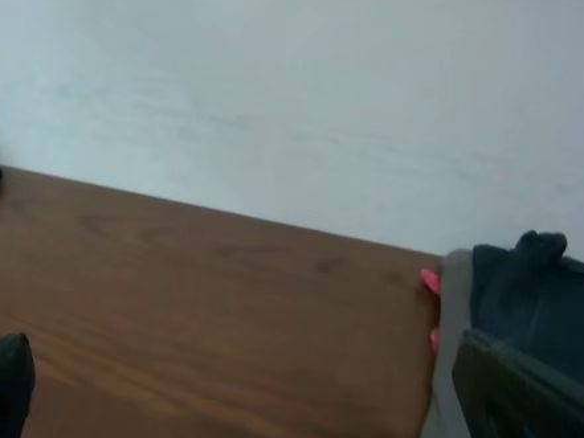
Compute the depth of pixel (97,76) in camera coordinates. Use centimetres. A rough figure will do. I'd say 58 centimetres.
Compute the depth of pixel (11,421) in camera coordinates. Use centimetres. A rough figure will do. I'd say 8 centimetres.
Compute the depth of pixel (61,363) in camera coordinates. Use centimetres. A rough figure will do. I'd say 37 centimetres.
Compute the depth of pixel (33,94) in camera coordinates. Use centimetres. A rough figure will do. I'd say 60 centimetres.
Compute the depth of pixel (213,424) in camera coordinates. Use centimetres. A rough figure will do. I'd say 35 centimetres.
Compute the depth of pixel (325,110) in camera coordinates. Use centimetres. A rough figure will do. I'd say 56 centimetres.
